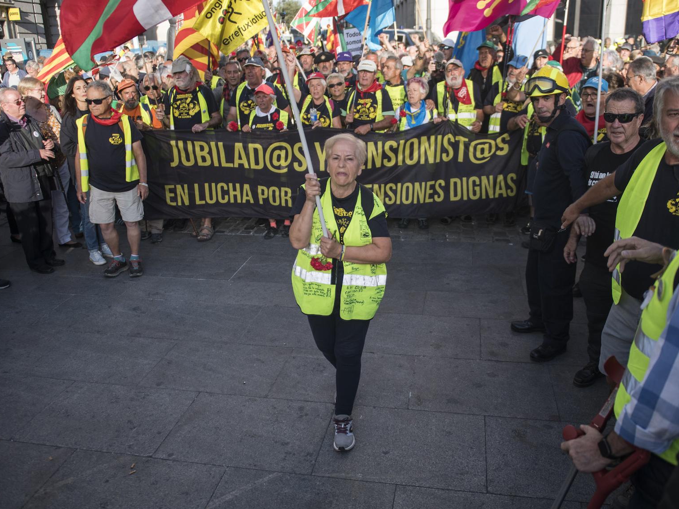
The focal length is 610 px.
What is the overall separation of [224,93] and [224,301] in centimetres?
462

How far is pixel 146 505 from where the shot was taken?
318 cm

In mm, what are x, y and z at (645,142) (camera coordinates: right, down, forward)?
(1667, -609, 3309)

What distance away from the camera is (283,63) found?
10.4 ft

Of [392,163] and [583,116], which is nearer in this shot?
[583,116]

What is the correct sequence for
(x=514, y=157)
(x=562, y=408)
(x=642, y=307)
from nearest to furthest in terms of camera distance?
(x=642, y=307) < (x=562, y=408) < (x=514, y=157)

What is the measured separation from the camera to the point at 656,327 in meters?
1.87

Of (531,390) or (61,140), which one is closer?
(531,390)

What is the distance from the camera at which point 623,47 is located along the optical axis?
15.2 meters

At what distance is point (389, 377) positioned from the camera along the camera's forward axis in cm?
430

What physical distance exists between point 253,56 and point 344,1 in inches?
85.2

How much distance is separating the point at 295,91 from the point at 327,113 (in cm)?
151

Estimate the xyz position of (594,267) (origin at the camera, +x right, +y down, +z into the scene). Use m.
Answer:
(1.68, 0.09, 4.02)

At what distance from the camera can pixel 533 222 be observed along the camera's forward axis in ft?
15.0

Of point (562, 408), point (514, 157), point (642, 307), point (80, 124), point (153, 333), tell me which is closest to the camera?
point (642, 307)

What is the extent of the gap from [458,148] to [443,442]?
4.62m

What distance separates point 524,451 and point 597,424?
1.34m

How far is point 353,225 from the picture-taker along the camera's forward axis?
11.0ft

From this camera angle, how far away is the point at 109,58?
1420cm

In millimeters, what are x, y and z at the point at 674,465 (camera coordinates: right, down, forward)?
(1017, 641, 1841)

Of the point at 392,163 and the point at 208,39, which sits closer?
the point at 208,39

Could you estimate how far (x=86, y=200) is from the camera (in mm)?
6837

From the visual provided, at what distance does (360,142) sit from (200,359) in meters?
2.25
